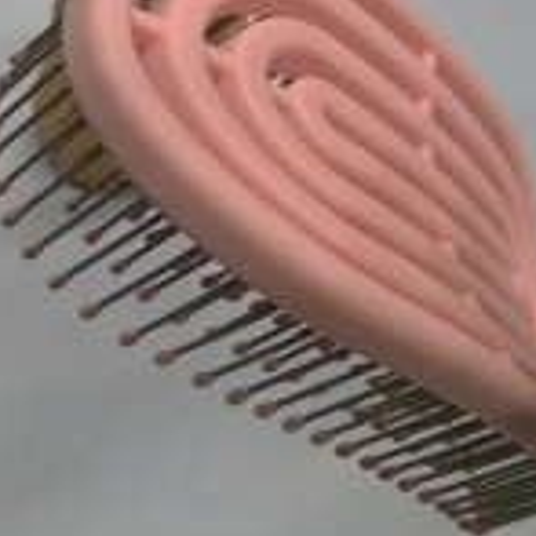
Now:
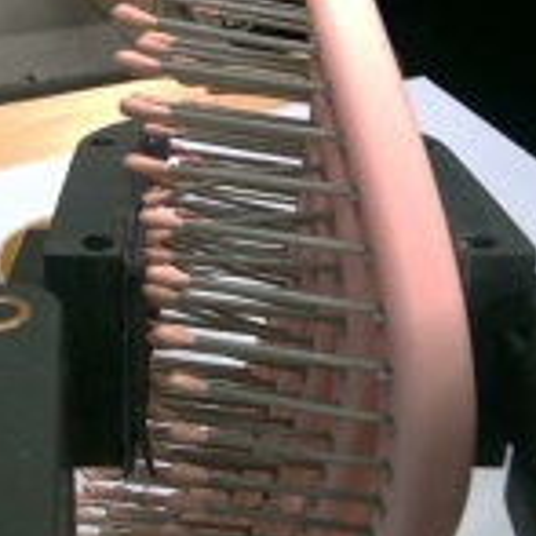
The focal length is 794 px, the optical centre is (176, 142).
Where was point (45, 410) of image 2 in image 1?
on the gripper
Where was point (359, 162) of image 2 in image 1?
moved
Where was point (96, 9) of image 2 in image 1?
out of view
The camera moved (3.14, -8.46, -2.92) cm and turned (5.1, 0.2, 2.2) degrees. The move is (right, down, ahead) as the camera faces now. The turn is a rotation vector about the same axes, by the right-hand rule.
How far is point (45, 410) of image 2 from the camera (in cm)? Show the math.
Same point in image 1: it moves with the camera, so can't triangulate
Depth: about 6.0 cm
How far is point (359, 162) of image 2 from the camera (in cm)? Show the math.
Same point in image 1: it moved, so can't triangulate
Depth: about 8.1 cm
